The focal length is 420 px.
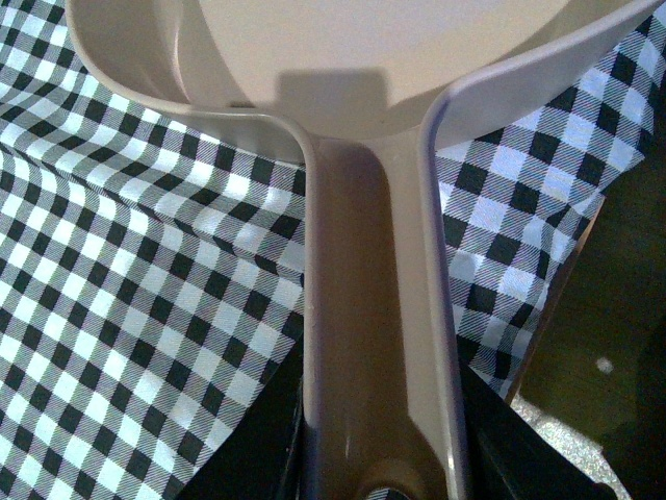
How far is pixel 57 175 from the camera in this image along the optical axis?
20.6 cm

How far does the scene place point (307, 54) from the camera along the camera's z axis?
177mm

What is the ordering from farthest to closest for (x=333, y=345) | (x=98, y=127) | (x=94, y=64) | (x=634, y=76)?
(x=98, y=127) → (x=634, y=76) → (x=94, y=64) → (x=333, y=345)

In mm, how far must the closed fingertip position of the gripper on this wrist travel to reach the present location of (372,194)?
37

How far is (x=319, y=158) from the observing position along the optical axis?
92 millimetres

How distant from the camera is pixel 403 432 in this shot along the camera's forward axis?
8.2cm

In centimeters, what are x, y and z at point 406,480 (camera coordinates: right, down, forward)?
(1.4, 4.2, 7.8)

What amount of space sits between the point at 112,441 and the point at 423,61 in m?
0.21

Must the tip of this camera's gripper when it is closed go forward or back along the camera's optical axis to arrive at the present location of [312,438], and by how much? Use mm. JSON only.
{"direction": "back", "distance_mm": 30}

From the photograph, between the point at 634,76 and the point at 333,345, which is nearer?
the point at 333,345

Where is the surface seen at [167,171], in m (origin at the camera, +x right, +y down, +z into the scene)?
(-0.077, -0.039, 0.192)

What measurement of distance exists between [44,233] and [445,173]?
20.0 cm

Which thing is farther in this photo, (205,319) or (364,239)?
(205,319)

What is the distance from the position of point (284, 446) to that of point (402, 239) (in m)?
0.05

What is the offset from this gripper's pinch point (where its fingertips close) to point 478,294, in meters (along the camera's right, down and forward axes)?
(0.046, -0.007, 0.054)

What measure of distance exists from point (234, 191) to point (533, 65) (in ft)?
0.42

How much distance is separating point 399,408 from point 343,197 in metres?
0.05

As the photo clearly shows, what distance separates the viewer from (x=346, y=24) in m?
0.17

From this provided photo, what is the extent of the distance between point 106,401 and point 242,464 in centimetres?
15.4

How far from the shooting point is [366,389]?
0.09m

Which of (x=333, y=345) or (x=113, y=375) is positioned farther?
(x=113, y=375)

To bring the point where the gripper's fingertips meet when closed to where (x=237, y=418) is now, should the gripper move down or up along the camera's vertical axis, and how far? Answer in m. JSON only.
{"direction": "down", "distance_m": 0.044}

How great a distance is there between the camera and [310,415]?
7.3 cm

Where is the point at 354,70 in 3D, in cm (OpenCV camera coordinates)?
(0.9, -7.6, 17.0)

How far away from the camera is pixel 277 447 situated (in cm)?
6.6

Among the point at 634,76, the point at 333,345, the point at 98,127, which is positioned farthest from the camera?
the point at 98,127

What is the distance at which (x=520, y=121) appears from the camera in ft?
0.51
